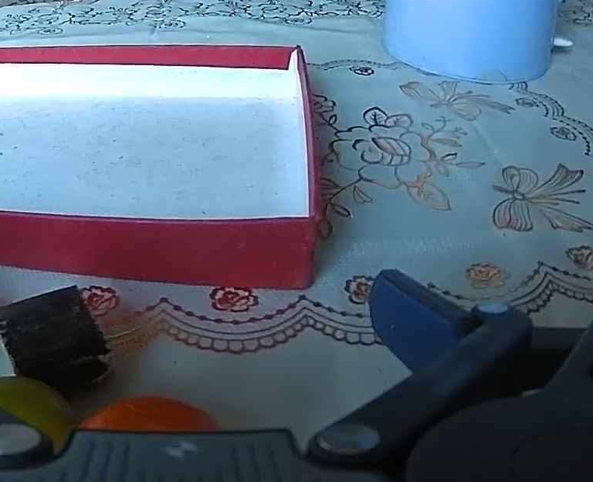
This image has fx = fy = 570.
Which is at a greater distance from the camera, the point at 429,168 or the point at 502,276? It would be the point at 429,168.
Along the viewing direction, how far away is the point at 114,258 in cm? It's about 21.4 cm away.
Any idea how far the point at 114,258 is from the point at 170,291 in cm? Somewhere around 2.5 cm.
The point at 170,291 vs the point at 530,5: is the first one nearer the camera? yes
Which is nearer to us in this shot, the point at 245,323 or the point at 240,168? That would be the point at 245,323.
Using depth, how far is the point at 245,323 from the point at 502,276 in cm? Around 10.8 cm, point to point.
Compute the norm of the vector from the point at 429,168 to the point at 240,168. Report lengths in cm. I get 10.3 cm.
